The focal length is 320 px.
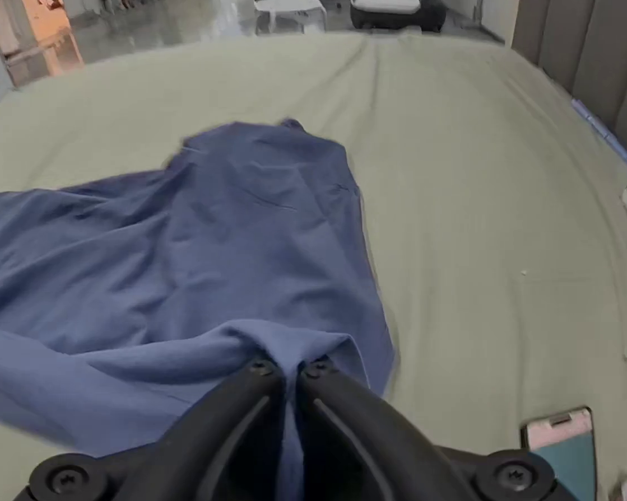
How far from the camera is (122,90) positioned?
56.9 centimetres

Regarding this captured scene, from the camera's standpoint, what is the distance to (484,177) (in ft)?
1.20

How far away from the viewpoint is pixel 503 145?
40.9cm

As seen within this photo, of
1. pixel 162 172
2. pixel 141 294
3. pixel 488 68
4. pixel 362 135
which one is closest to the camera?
pixel 141 294

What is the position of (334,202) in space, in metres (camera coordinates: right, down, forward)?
(0.021, -0.049, 0.321)

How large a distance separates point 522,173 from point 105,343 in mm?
520

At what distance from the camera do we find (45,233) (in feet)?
1.00

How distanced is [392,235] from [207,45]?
0.80m

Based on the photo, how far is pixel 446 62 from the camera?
614mm

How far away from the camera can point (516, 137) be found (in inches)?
16.68

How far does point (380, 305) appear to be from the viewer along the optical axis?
25.4 cm

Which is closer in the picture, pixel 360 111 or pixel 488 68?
pixel 360 111

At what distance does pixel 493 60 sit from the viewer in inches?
25.52

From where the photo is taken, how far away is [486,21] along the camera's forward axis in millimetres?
2238

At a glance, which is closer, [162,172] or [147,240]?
[147,240]

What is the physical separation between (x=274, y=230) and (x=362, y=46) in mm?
640

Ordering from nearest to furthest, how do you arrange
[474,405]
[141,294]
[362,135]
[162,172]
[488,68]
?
[474,405] < [141,294] < [162,172] < [362,135] < [488,68]

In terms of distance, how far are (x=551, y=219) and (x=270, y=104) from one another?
446 mm

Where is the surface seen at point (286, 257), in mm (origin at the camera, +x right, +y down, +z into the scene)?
(-24, 6, 277)

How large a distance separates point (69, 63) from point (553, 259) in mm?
4352

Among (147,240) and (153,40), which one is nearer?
(147,240)

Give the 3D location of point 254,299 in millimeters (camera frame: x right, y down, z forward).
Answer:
(-48, 41, 257)

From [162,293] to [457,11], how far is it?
156.89 inches
